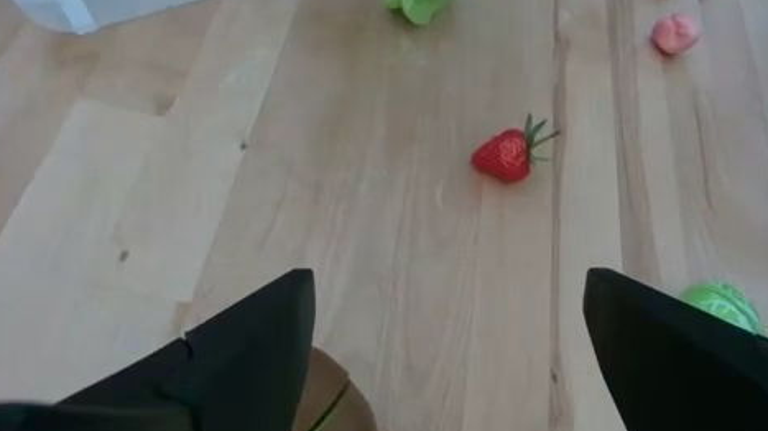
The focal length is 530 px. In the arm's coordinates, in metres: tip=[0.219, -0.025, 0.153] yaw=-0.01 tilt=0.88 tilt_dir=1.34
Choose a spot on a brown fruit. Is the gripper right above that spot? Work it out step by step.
Brown fruit: at (323, 430)
Going straight down, the gripper lands at: (354, 397)
Gap right in the picture: about -0.012 m
Gap up in the picture: about -0.013 m
Picture right, in the arm's axes = (cos(yaw), sin(yaw)) = (cos(-0.01), sin(-0.01)) = (1.000, -0.010)
Picture up, in the arm's axes = (-sin(yaw), cos(yaw)) = (0.010, 1.000)
Move = gap right * picture right + gap up * picture up = -0.012 * (1.000, -0.010) + (-0.013) * (0.010, 1.000) = (-0.012, -0.013) m
Target = tip + move = (0.219, -0.025) + (-0.012, -0.013) = (0.207, -0.038) m
Distance to move = sqrt((-0.012)^2 + (-0.013)^2) = 0.018 m
Lined up (within 0.02 m)? 0.018 < 0.02, so yes
